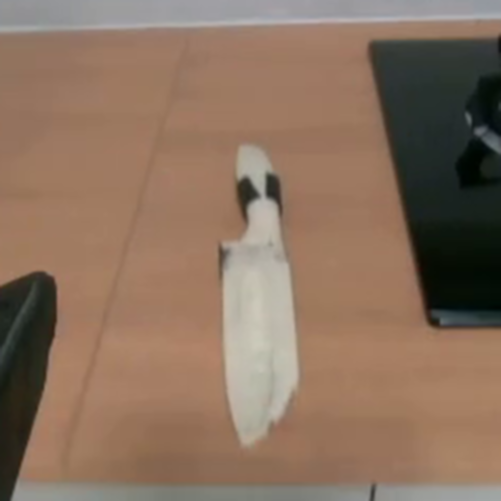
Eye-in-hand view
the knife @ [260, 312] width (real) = 43 mm.
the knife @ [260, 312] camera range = 405 mm.
